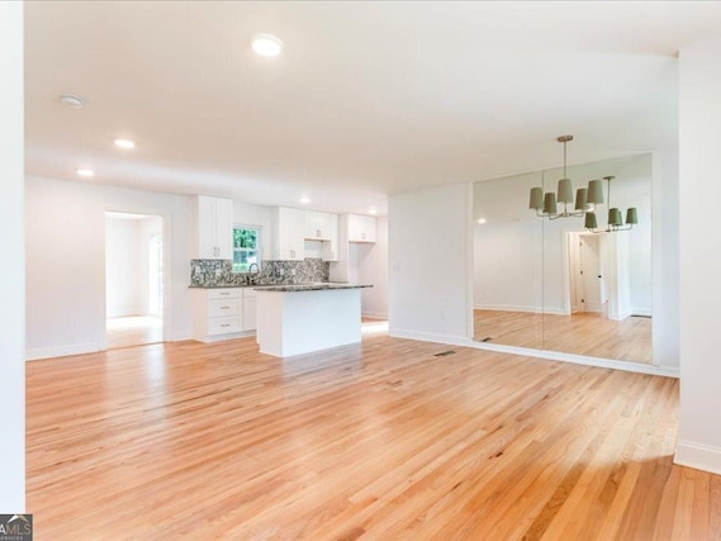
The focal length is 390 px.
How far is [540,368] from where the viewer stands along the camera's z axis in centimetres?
453

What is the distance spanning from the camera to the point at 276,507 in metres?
1.88

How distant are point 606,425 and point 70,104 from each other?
459 centimetres

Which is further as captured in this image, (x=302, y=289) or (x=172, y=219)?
(x=172, y=219)

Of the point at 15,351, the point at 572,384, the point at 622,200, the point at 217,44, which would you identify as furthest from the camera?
the point at 622,200

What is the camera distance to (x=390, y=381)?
13.0 ft

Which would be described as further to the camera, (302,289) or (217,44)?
(302,289)

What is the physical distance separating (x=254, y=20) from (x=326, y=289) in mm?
3944

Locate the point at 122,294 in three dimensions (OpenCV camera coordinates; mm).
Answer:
(-6096, 616, 9871)

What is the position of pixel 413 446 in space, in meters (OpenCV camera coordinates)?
(0.35, 1.14, 2.52)

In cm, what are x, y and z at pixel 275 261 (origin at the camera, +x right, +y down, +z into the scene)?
(-172, -18, 783)

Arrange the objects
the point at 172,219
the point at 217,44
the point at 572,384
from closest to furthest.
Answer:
the point at 217,44 → the point at 572,384 → the point at 172,219

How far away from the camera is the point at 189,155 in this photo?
417 centimetres

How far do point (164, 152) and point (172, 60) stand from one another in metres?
2.01

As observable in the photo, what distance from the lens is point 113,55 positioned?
7.31 ft

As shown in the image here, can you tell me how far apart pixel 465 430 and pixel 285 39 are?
2740 mm

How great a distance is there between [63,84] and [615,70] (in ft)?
11.8

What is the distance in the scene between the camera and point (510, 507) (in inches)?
74.0

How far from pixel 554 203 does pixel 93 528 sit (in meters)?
4.65

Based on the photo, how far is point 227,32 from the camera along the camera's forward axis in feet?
6.69

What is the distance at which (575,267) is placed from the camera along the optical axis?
5.17 meters

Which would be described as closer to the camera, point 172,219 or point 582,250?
point 582,250

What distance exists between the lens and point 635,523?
1.76 m
